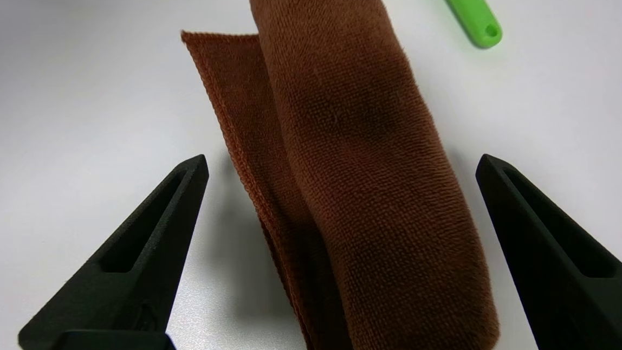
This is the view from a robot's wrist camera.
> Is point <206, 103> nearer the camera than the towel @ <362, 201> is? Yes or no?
No.
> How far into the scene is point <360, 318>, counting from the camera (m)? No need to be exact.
0.10 m, roughly.
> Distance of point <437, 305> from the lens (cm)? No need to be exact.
Somewhere near 10 cm.
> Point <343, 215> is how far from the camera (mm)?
About 107 mm.
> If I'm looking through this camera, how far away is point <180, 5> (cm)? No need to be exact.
The depth is 19 cm.
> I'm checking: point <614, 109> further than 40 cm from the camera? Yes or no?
No.
